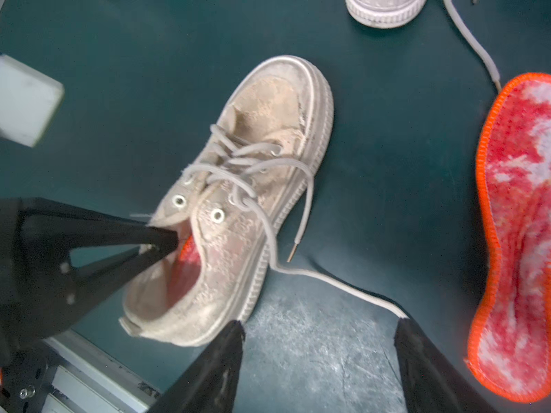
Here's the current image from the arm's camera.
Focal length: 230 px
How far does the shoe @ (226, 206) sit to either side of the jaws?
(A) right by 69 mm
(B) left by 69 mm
B
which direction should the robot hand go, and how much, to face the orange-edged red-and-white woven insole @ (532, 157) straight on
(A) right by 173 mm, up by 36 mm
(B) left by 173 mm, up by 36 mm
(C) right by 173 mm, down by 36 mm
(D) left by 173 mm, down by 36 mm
A
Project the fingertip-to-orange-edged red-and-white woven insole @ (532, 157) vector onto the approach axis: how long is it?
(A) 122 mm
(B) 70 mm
A
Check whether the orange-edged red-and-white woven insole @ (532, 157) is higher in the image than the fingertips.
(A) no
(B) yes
B
